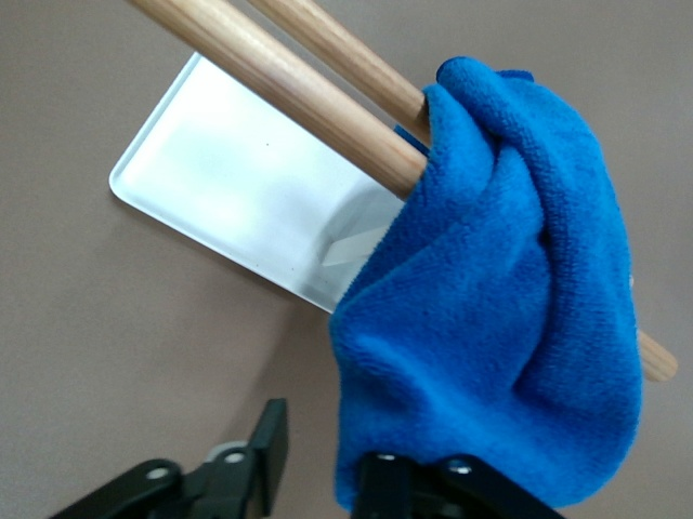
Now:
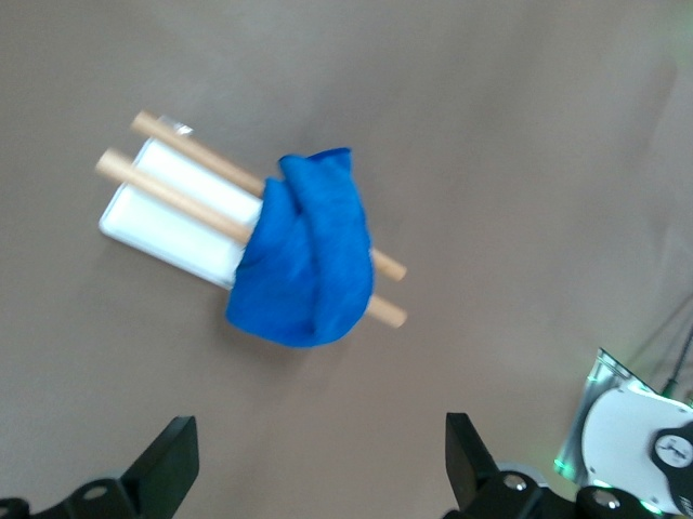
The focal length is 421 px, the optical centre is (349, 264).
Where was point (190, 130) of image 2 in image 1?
hidden
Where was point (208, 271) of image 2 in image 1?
[281, 273]
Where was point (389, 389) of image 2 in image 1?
hidden
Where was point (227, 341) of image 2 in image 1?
[306, 391]
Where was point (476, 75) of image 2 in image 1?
[646, 22]
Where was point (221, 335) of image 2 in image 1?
[296, 381]
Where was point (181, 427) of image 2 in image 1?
on the gripper
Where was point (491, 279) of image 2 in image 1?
[668, 309]
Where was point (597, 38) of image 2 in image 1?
out of view
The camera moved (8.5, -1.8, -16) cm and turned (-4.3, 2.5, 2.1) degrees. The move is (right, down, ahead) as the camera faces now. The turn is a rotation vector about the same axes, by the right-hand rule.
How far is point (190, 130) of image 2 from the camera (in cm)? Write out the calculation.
Same point in image 1: hidden, so can't triangulate
Depth by eye ≈ 39.7 cm
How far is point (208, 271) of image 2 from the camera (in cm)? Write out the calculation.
Same point in image 1: (281, 273)
Lens distortion: small
Without the rotation = (281, 273) rotated by (4.3, -2.5, -2.1) degrees = (262, 244)
Disparity in x = 262 - 208 = 54 px
Pixels from centre = 262 - 349 = -87 px
Depth = (focal length · move right - pixels from centre · move ahead) / disparity = (421 · 8.5 - (-87) · (-16)) / 54 = (3578.5 - 1392) / 54 = 2186.5 / 54 = 40.5 cm
